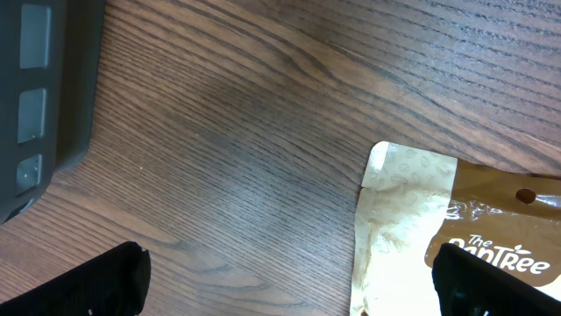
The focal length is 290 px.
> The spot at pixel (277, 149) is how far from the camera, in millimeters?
169 mm.
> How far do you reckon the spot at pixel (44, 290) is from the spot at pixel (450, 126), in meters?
0.17 m.
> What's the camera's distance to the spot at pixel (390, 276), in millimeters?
183 mm.
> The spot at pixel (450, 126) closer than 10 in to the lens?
Yes.
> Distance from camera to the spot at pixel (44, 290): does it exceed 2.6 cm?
Yes.
